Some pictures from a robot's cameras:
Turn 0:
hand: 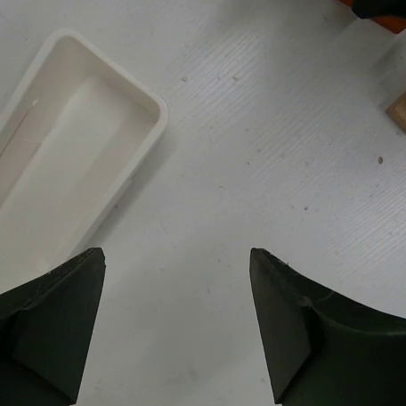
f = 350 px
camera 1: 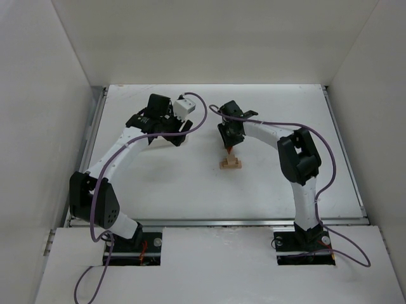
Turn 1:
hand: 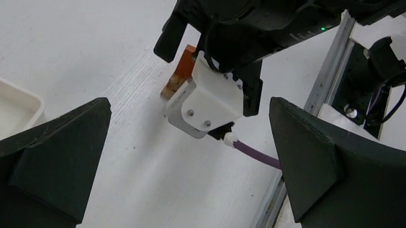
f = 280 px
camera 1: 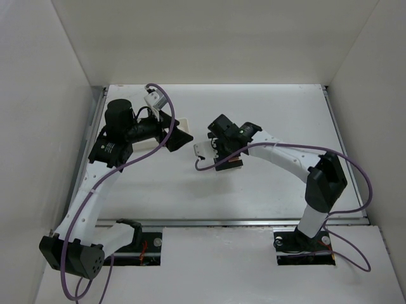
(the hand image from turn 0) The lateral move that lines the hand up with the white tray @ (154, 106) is 17 mm left.
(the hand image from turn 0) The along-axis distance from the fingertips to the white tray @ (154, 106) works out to 136 mm.
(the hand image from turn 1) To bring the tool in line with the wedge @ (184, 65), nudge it left.
